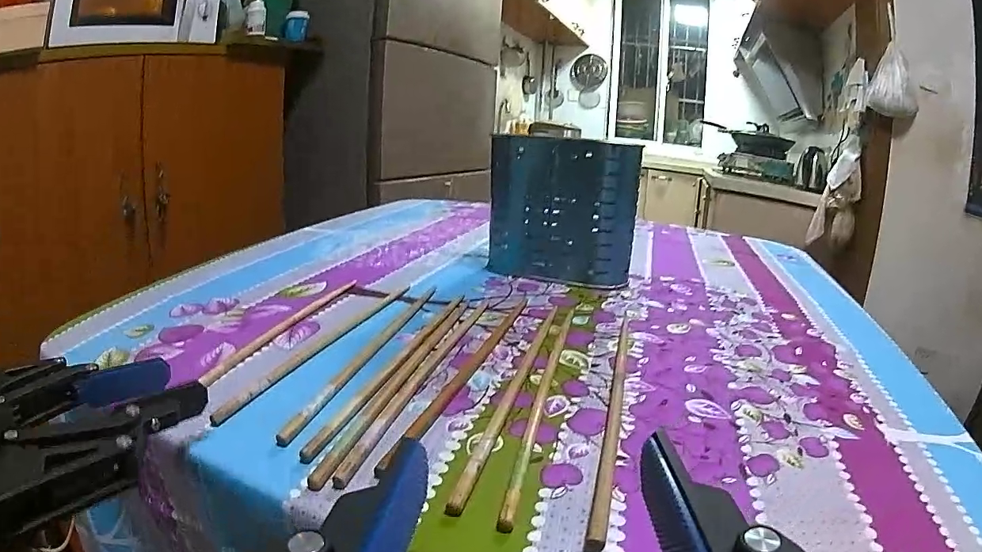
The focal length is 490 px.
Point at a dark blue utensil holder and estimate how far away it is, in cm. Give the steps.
Location: (565, 199)
Opposite edges: (491, 203), (636, 217)
Apparent size = √((636 - 491)² + (217 - 203)²) = 146 px
Physical size ≈ 14.1 cm
Distance from the camera = focal length · physical size / apparent size = 490 · 14.1 / 146 = 47.3 cm
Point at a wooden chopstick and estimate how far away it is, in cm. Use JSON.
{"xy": [323, 341], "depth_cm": 31.6}
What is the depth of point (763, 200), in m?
1.636
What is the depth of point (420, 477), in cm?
11.2
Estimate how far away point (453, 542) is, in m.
0.170
